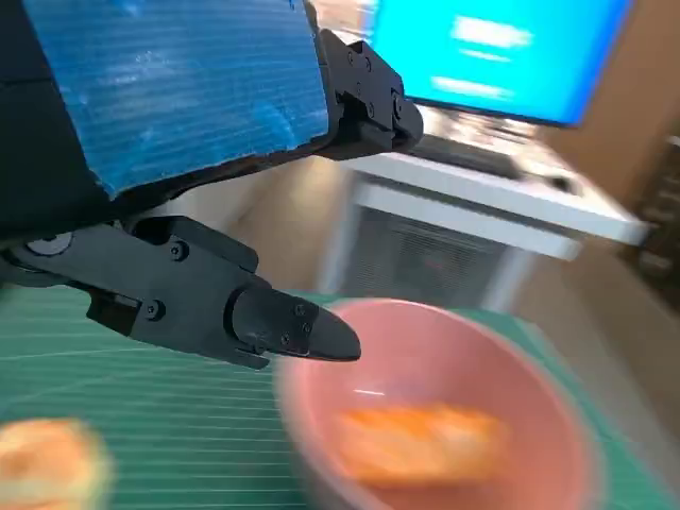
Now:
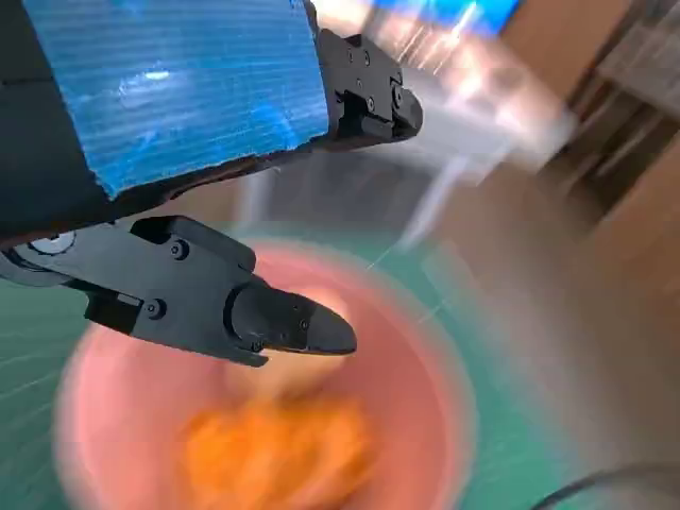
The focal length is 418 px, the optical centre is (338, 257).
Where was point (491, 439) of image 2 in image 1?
[623, 483]
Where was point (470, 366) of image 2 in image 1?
[588, 413]
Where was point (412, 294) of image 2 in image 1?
[520, 346]
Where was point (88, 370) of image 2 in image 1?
[301, 370]
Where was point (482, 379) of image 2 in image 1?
[604, 427]
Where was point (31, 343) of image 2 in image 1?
[221, 368]
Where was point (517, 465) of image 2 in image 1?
out of view
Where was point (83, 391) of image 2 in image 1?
[301, 385]
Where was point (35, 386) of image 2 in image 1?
[229, 400]
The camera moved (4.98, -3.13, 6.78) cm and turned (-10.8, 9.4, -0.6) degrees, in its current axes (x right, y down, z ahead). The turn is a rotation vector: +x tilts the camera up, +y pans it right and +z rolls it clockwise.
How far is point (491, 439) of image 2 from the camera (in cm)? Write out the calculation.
Match in image 1: (623, 483)
Lens distortion: small
Without the rotation = (623, 483) rotated by (10.8, -9.4, 0.6) degrees = (514, 377)
Shift in y = 377 - 439 = -62 px
Pixels from centre = 377 - 257 = 120 px
Depth = (focal length * move down - pixels from centre * move ahead) / shift = (418 * (-3.13) - 120 * 6.78) / (-62) = (-1308.34 - 813.6) / (-62) = -2121.94 / (-62) = 34.2 cm
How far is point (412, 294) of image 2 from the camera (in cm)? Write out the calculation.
Match in image 1: (520, 346)
Lens distortion: small
Without the rotation = (520, 346) rotated by (10.8, -9.4, 0.6) degrees = (440, 265)
Shift in y = 265 - 294 = -29 px
Pixels from centre = 265 - 257 = 8 px
Depth = (focal length * move down - pixels from centre * move ahead) / shift = (418 * (-3.13) - 8 * 6.78) / (-29) = (-1308.34 - 54.24) / (-29) = -1362.58 / (-29) = 47.0 cm
